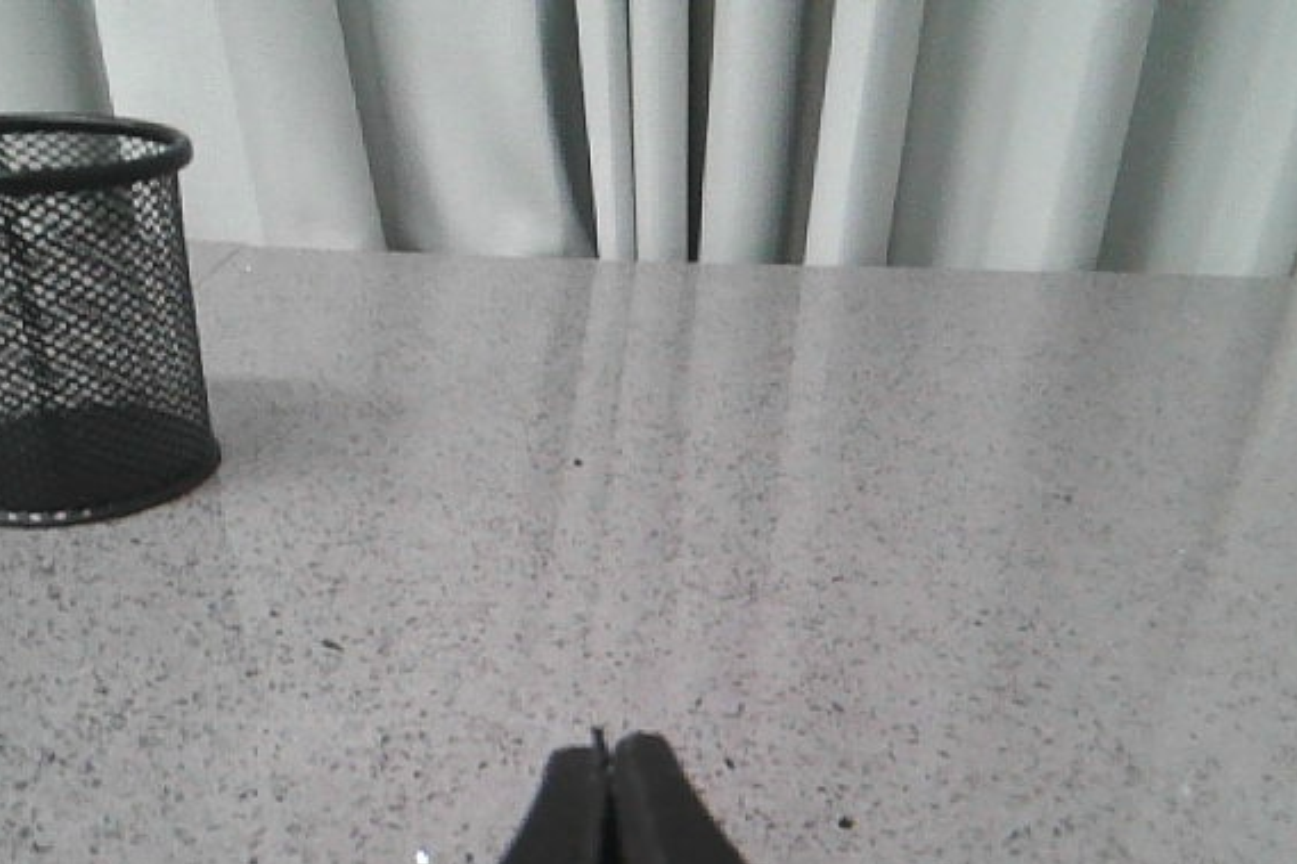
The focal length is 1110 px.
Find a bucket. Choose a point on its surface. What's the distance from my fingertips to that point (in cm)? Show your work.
Where the fingertips would meet: at (619, 826), depth ≈ 11.7 cm
Bucket: at (44, 318), depth ≈ 29.1 cm
Forward = object depth − fingertip depth = 29.1 − 11.7 = 17.4 cm
Right of the fingertips ≈ -14.8 cm
Down from the fingertips ≈ -8.5 cm
Distance = √(forward² + right² + down²) = √(17.4² + (-14.8)² + (-8.5)²) = 24.4 cm
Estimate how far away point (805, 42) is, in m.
0.580
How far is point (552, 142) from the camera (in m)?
0.595
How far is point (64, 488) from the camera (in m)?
0.310
